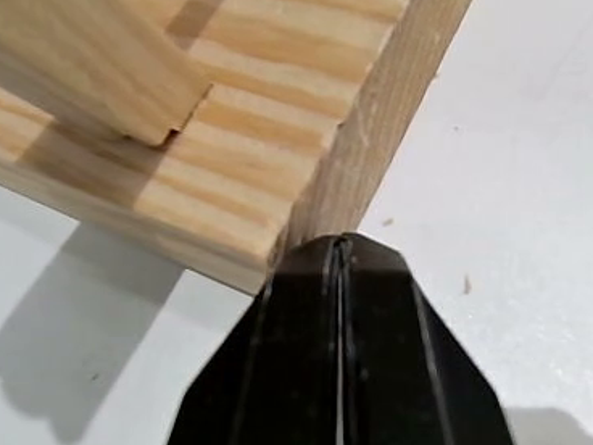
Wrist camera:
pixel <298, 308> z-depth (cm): 7.4
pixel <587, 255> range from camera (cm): 8.8
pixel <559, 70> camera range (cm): 10.8
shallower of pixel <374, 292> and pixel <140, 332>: pixel <374, 292>
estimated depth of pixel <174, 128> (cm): 10.3
